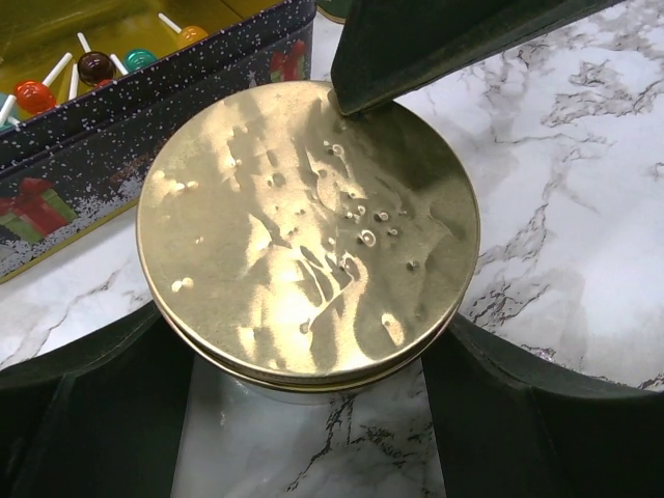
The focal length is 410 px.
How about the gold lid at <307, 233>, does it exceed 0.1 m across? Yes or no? no
